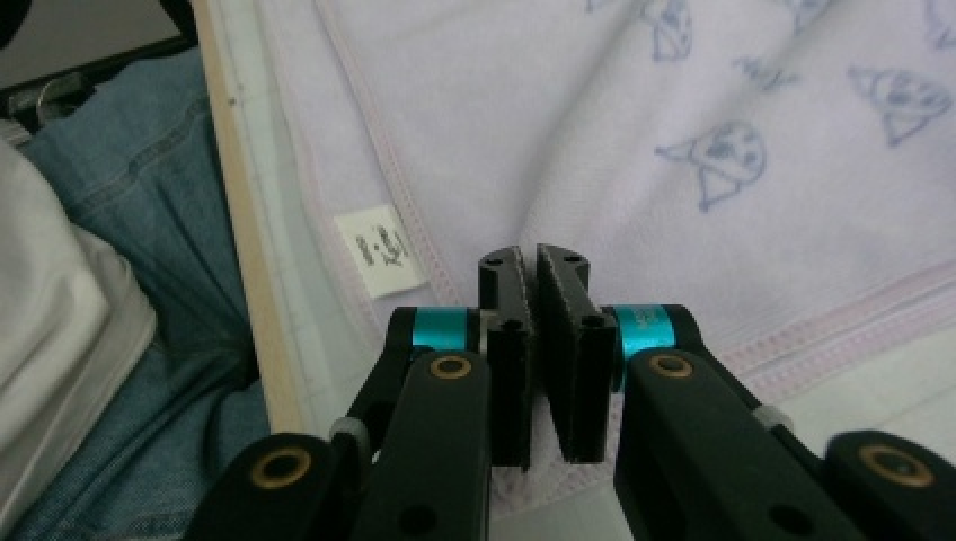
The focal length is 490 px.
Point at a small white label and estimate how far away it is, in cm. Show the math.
Position in the image: (382, 249)
Endpoints: (355, 262), (404, 238)
Apparent span = √((404 - 355)² + (262 - 238)²) = 55 px
True span ≈ 1.6 cm
Distance = focal length · true span / apparent span = 490 · 1.6 / 55 = 14.3 cm
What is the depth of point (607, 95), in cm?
16.8
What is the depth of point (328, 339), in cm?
13.6
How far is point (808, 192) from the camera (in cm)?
15.8
